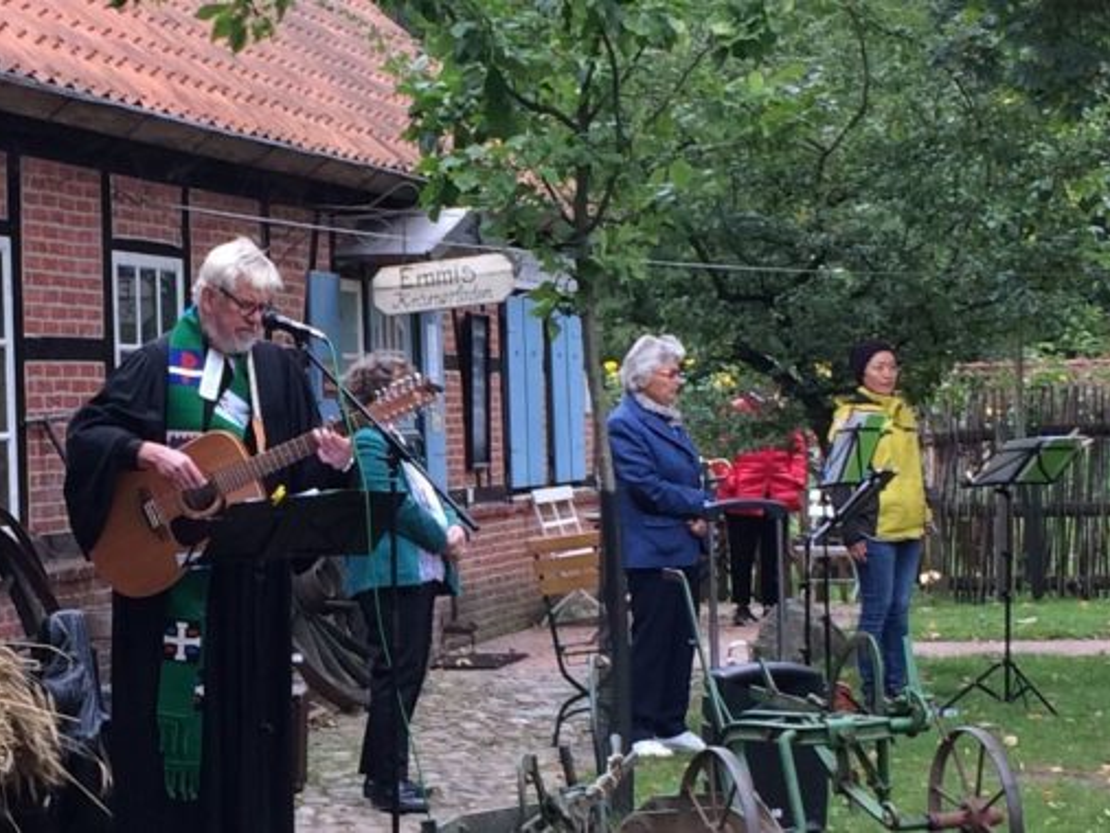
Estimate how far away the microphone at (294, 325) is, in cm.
563.3
